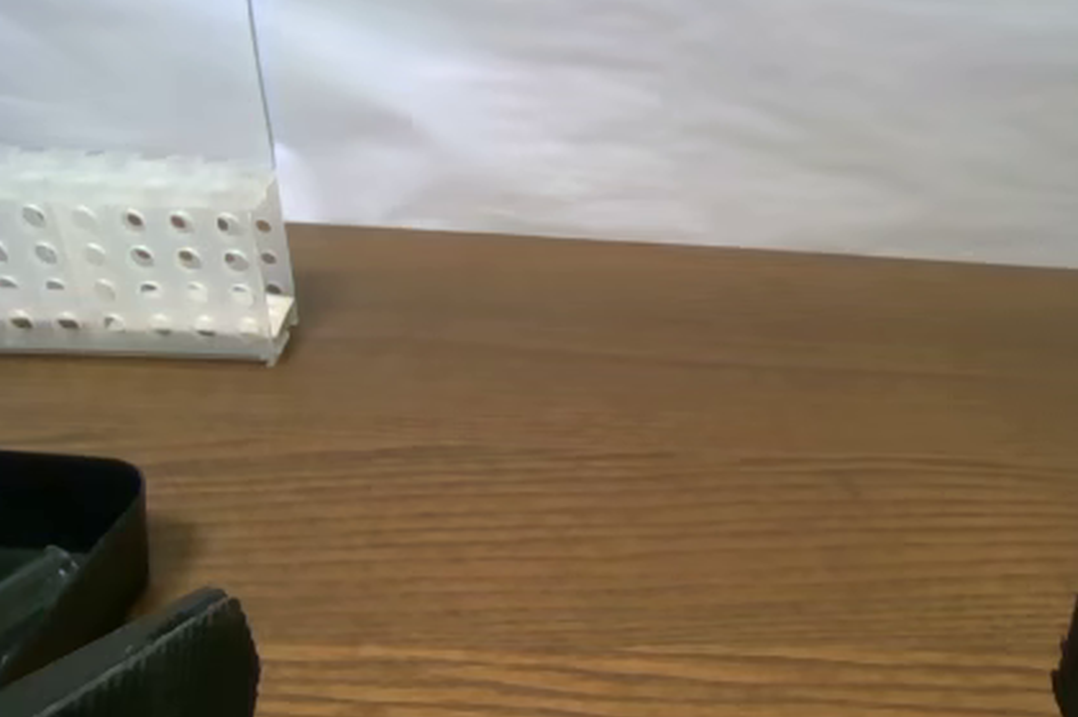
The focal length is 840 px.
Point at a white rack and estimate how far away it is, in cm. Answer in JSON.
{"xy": [52, 252], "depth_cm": 40.8}
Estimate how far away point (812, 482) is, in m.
0.41
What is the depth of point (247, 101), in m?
0.56
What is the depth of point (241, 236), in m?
0.42
